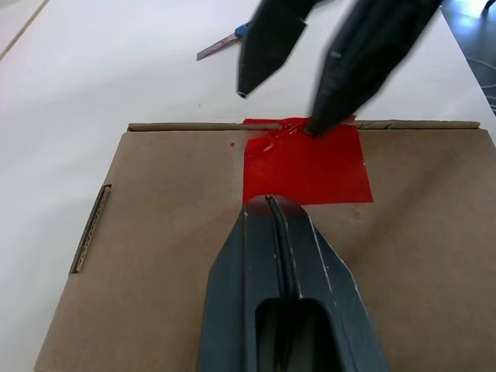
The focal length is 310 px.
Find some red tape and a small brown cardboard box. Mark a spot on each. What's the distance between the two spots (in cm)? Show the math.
Red tape: at (290, 164), depth ≈ 11.5 cm
Small brown cardboard box: at (417, 247), depth ≈ 9.3 cm
Gap in the image plane ≈ 4.5 cm
Depth gap = 11.5 - 9.3 = 2.2 cm
Distance = √(gap in the image plane² + depth gap²) = √(4.5² + 2.2²) = 5.0 cm
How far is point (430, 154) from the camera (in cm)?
11.1
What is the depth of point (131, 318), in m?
0.085
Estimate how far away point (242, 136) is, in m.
0.123
